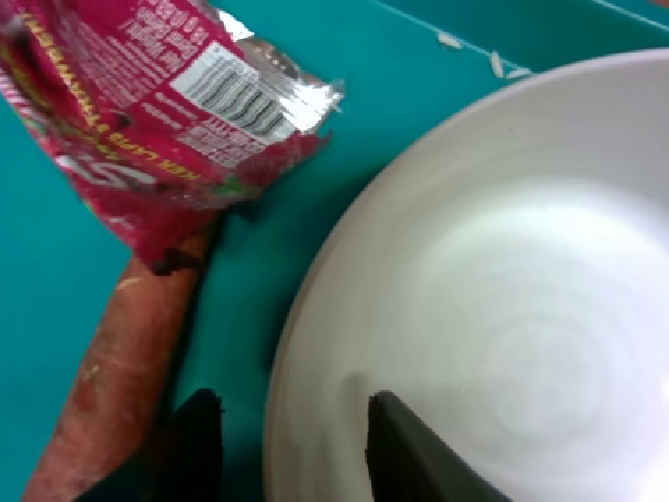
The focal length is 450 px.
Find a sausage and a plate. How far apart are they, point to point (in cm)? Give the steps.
Sausage: at (109, 410), depth ≈ 10.0 cm
Plate: at (521, 297), depth ≈ 10.1 cm
Difference across the image ≈ 9.6 cm
Depth difference = 10.1 - 10.0 = 0.1 cm
Straight-line distance = sqrt(difference across the image^2 + depth difference^2) = sqrt(9.6^2 + 0.1^2) = 9.6 cm
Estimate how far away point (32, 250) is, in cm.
12.4
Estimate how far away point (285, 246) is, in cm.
11.6
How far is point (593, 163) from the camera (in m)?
0.085
